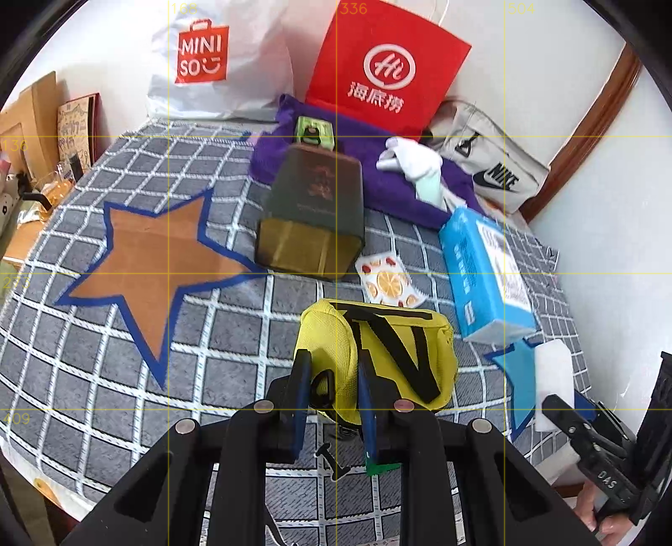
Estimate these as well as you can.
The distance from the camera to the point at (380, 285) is 0.24 meters.
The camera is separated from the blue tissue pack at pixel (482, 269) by 0.23 meters.
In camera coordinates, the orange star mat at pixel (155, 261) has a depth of 0.18 meters.
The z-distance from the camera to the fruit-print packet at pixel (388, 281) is 0.24 meters.
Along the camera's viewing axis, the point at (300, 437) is 0.07 meters out.
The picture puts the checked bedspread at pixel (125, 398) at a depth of 0.12 meters.
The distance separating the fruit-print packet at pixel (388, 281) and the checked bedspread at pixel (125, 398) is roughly 0.24 meters.
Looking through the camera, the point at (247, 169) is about 0.27 meters away.
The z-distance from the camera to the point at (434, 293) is 0.27 meters.
